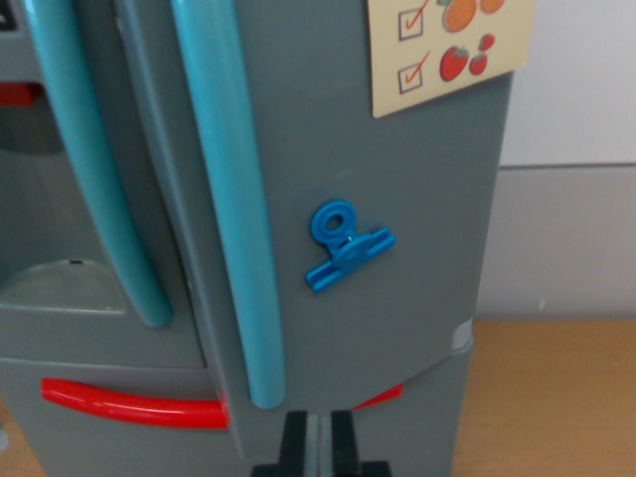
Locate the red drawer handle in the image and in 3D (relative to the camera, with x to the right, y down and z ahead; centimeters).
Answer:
(130, 402), at (-12.3, 10.1, 39.2)

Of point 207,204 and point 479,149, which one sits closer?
point 207,204

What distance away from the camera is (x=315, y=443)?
140 millimetres

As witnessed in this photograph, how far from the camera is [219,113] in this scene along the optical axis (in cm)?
20.1

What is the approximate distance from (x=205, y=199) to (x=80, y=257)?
0.201m

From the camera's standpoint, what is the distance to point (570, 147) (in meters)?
0.542

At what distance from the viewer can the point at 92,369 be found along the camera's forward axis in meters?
0.397

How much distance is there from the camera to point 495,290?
2.105ft

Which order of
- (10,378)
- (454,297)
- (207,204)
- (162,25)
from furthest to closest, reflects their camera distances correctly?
1. (10,378)
2. (454,297)
3. (207,204)
4. (162,25)

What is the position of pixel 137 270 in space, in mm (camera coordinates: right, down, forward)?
(-98, 14, 323)

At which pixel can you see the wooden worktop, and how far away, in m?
[556,397], 0.550 m

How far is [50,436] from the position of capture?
45.5 centimetres

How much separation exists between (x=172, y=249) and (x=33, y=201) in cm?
10.8

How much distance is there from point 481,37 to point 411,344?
174mm

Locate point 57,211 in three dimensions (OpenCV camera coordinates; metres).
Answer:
(-0.162, -0.020, 0.373)

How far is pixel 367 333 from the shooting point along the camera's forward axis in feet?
1.063

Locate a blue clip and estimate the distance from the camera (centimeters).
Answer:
(346, 247), 27.0 centimeters

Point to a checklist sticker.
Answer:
(447, 50)

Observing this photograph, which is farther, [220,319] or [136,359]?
[136,359]

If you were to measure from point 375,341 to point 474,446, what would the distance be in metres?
0.237

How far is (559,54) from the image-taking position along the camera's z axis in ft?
1.624
